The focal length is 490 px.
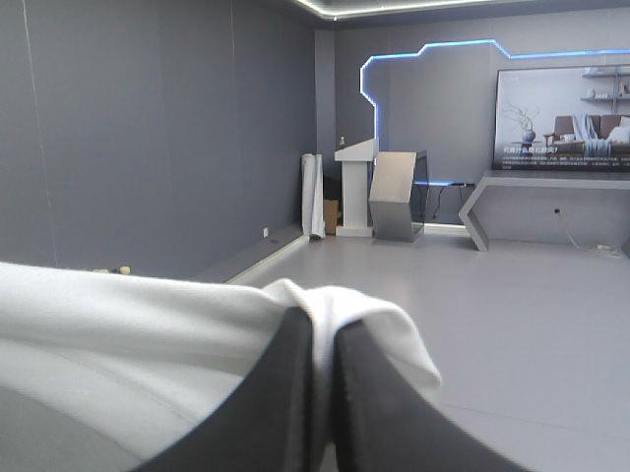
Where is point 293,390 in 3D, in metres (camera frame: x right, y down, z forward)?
(-0.003, 0.030, 0.082)

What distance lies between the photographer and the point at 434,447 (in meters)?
0.06

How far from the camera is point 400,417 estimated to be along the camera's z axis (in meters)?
0.07

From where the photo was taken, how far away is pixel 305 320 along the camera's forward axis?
109mm

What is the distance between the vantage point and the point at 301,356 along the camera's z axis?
93 millimetres

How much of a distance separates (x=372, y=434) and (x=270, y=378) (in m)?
0.02

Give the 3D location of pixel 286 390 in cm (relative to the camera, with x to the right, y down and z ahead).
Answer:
(-0.5, 3.0, 8.1)

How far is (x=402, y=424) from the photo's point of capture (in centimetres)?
7.1

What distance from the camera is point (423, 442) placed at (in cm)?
6.6

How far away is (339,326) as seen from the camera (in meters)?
0.10

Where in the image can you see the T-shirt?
(147, 333)

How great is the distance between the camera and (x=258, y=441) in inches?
2.60
